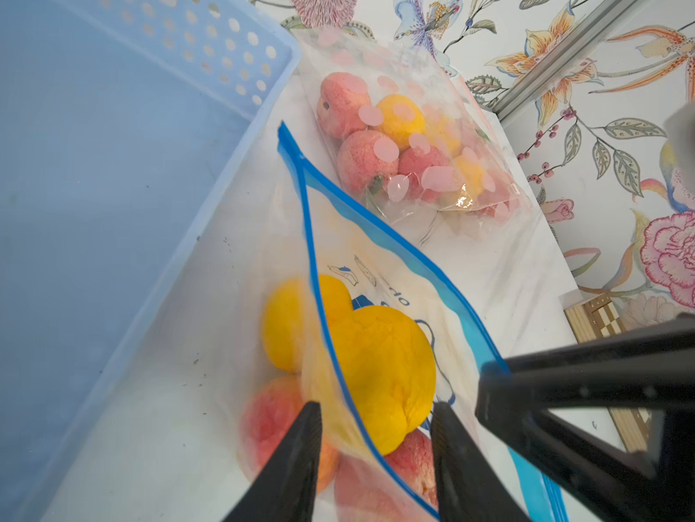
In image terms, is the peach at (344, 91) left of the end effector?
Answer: yes
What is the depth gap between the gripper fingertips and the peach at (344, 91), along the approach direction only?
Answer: 26.5 centimeters
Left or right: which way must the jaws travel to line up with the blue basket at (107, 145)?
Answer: left
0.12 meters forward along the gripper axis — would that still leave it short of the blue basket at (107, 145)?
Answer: yes
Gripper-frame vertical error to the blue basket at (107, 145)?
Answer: 5.9 centimeters up
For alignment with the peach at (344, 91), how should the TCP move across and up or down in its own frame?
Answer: 3.2 centimeters left, 9.2 centimeters up
